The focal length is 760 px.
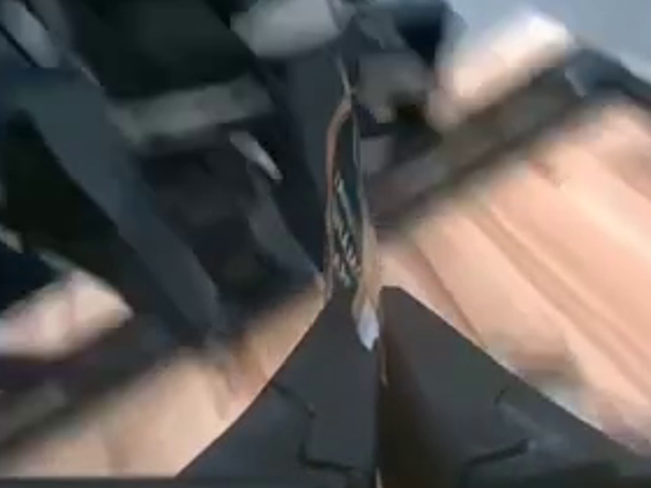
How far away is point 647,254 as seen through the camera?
54.4 cm

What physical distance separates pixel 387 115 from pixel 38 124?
127 millimetres

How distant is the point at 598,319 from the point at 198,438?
0.985 ft

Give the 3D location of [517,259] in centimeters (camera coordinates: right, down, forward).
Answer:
(14.6, 1.1, 58.4)

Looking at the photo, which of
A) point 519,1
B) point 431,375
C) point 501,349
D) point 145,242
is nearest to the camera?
point 431,375

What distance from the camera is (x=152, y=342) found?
630mm

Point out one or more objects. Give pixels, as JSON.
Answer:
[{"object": "tea sachet", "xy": [349, 207]}]

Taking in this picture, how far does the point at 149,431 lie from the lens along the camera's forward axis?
0.596 metres

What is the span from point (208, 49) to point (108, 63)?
1.16 inches

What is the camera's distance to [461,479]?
0.066 m

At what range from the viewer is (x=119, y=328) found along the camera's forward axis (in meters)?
0.660

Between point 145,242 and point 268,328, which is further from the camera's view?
point 268,328

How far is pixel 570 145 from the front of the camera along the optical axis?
0.651m

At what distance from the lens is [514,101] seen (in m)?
0.694

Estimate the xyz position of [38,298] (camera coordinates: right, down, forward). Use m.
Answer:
(-0.298, 0.056, 0.773)

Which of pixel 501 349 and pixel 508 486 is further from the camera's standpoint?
pixel 501 349

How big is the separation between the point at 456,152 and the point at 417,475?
0.613 metres

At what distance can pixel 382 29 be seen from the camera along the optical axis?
24.4 cm
